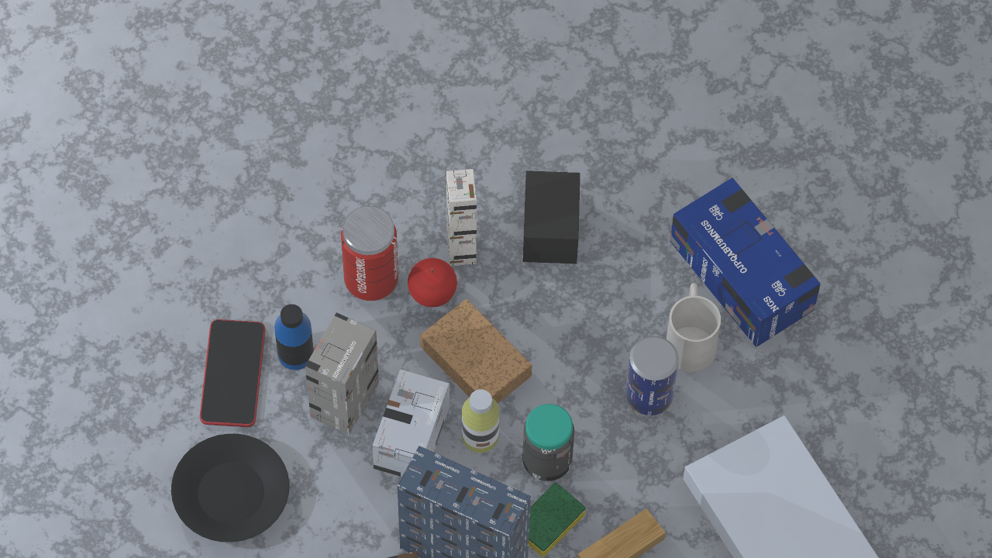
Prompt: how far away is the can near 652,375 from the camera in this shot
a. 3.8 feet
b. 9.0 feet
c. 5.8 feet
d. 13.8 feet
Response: d

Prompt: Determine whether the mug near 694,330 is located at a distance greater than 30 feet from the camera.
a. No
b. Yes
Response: a

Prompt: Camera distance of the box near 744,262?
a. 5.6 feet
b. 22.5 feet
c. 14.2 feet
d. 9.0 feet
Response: c

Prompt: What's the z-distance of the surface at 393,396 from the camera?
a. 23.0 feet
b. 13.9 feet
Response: b

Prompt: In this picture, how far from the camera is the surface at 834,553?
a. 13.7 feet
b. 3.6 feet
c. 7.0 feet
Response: a

